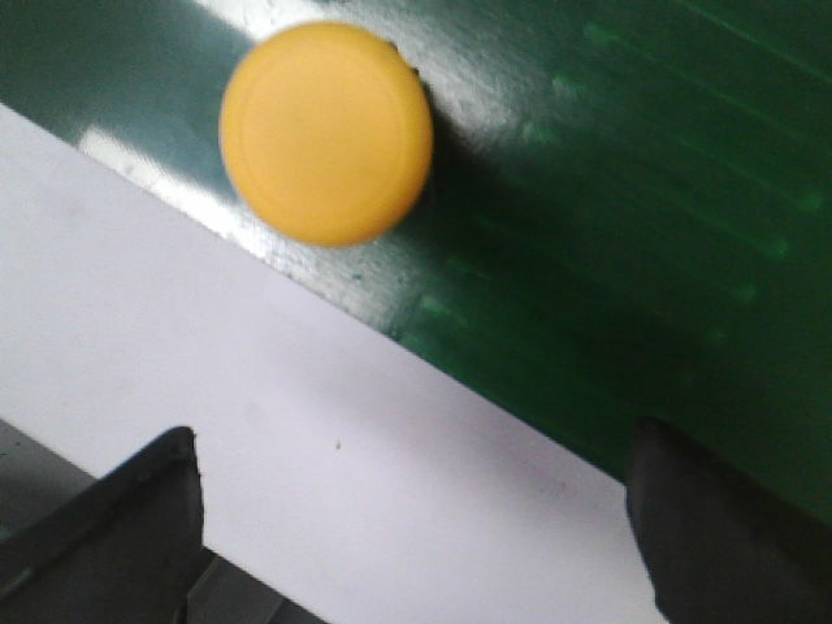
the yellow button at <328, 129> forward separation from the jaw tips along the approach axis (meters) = 0.023
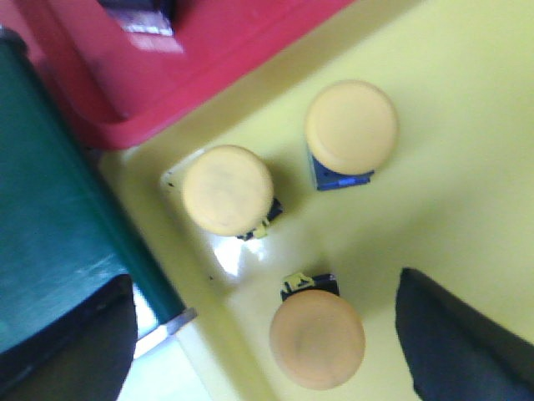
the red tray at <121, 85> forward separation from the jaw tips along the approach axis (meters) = 0.165
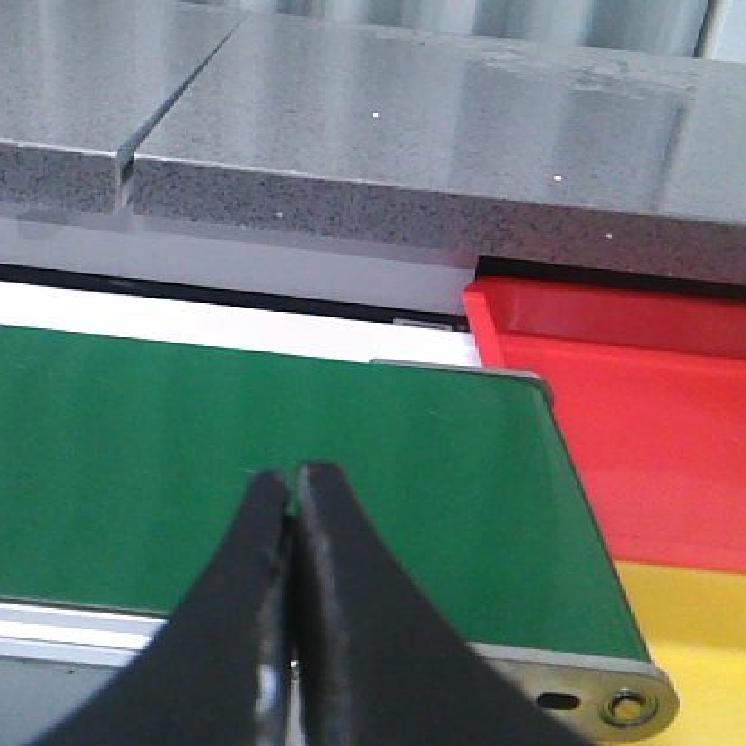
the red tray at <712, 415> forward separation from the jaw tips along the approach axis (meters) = 0.343
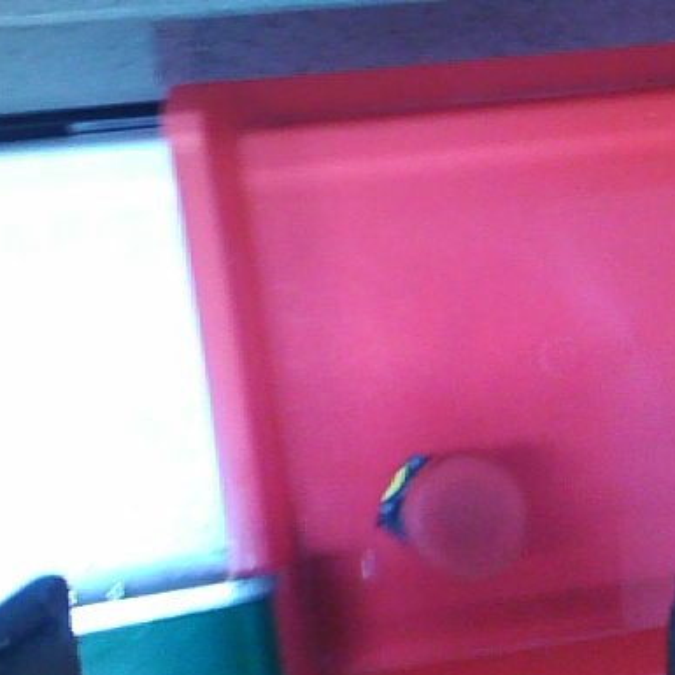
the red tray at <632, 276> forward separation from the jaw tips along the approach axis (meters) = 0.244
